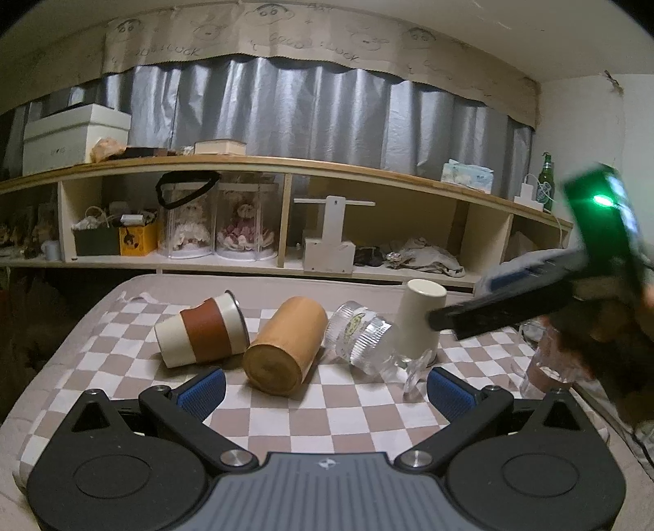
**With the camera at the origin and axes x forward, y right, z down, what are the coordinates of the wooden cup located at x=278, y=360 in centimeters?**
(30.0, -4.8, 6.3)

